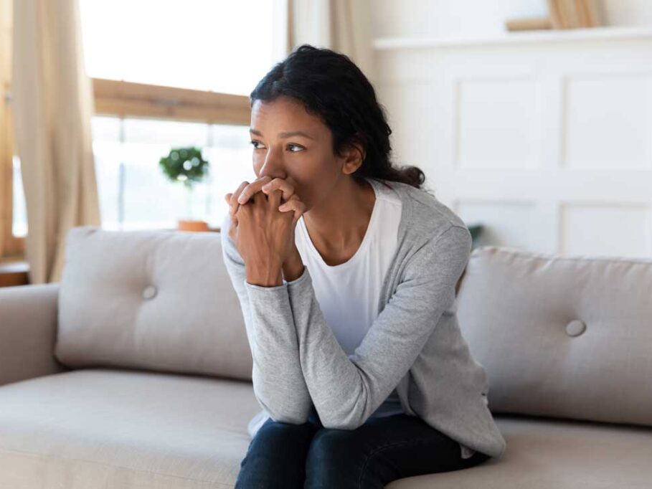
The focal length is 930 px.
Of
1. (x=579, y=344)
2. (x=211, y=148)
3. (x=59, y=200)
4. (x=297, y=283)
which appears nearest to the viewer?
(x=297, y=283)

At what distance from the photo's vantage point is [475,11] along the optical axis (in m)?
4.16

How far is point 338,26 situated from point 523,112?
2.91 ft

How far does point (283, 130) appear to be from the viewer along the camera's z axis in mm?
1431

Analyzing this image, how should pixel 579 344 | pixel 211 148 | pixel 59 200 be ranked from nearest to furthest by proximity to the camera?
pixel 579 344 → pixel 59 200 → pixel 211 148

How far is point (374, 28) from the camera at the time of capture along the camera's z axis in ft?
14.3

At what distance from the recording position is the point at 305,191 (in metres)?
1.46

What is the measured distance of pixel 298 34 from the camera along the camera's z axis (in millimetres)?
4002

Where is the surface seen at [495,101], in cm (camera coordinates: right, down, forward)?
(74, -62, 404)

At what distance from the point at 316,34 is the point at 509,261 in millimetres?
2310

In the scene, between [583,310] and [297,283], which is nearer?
[297,283]

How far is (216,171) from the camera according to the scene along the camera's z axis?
388 cm

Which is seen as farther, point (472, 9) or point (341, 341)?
point (472, 9)

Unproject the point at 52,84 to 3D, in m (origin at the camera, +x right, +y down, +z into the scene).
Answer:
(-0.84, -0.49, 2.82)

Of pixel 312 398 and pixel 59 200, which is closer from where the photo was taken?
pixel 312 398

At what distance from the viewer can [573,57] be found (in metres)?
3.92

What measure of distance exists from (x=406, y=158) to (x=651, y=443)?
2678 mm

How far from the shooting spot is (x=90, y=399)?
1.87m

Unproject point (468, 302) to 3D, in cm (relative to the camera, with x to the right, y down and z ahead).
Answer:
(29, 12, 190)

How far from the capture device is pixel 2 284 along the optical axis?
2664 millimetres

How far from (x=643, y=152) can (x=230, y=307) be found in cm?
237

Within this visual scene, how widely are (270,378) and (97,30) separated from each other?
7.73ft

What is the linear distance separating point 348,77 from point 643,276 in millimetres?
735
